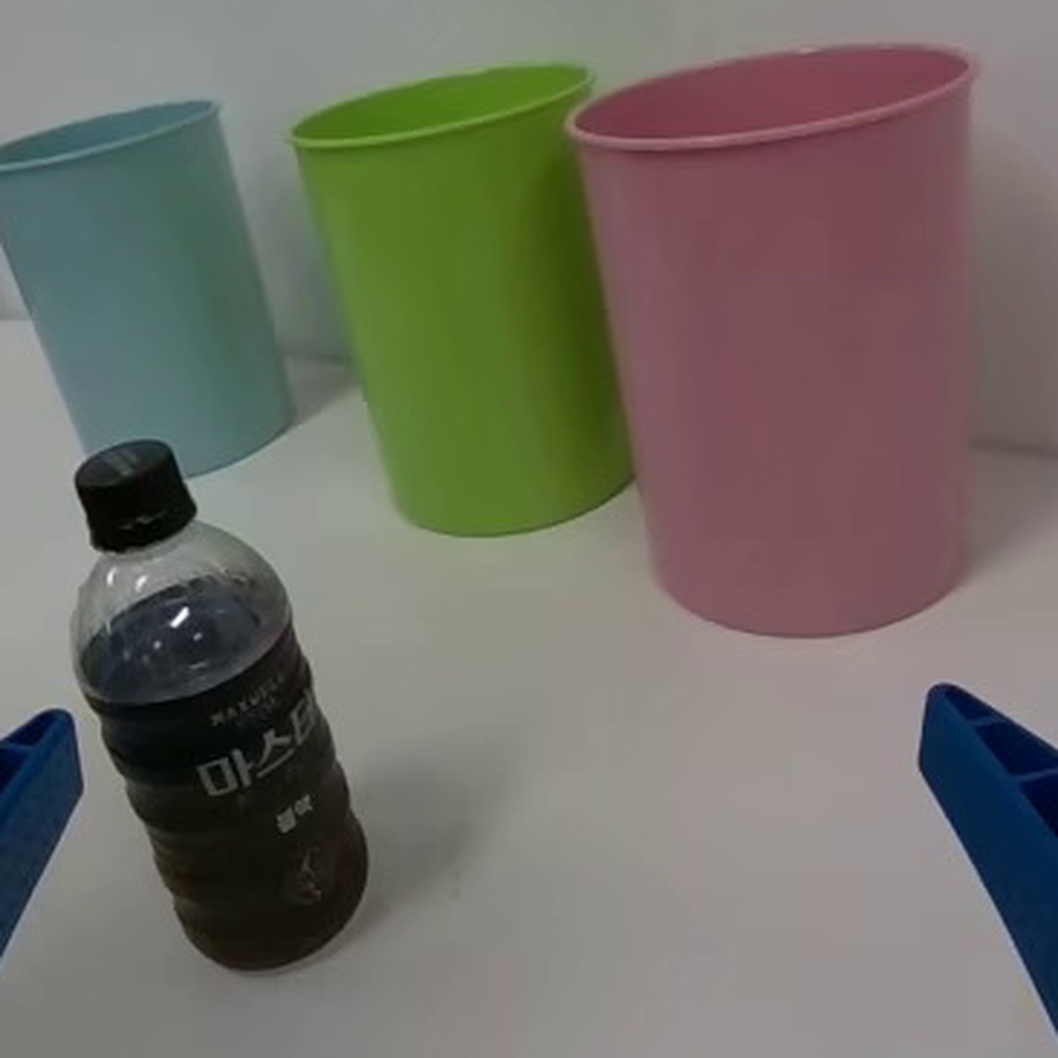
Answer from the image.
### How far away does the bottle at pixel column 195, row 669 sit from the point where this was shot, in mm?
about 335 mm

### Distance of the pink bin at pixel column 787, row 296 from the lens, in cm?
about 42.8 cm

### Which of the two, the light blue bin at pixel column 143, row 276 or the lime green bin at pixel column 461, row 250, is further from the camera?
the light blue bin

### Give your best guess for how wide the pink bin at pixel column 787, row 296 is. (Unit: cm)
about 14.5 cm

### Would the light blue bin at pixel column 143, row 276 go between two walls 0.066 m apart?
no

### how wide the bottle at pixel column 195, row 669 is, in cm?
about 6.5 cm

